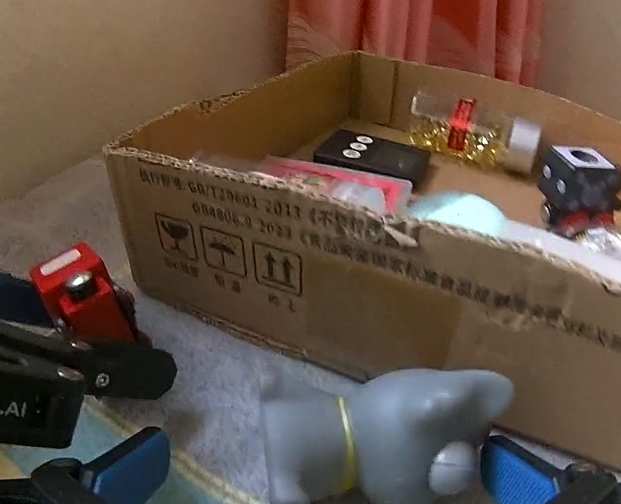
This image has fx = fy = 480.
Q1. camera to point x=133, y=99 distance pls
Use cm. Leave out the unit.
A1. 40

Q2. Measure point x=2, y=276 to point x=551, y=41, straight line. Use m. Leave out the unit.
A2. 1.01

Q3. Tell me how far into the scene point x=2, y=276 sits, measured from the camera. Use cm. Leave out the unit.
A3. 17

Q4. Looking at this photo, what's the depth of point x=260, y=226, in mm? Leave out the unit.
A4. 167

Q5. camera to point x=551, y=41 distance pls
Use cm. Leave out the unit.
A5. 84

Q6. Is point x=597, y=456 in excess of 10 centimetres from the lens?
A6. Yes.

